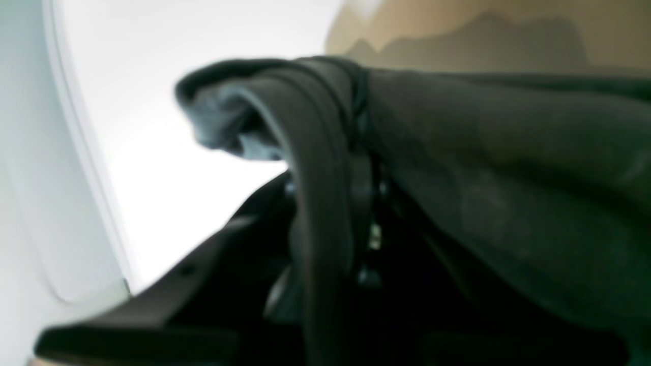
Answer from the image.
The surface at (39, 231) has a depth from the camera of 18.9 inches.
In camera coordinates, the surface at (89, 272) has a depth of 21.2 inches.
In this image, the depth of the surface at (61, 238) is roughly 19.8 inches.
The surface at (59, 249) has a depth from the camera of 19.9 inches.
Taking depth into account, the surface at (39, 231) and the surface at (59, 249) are 1.9 inches apart.
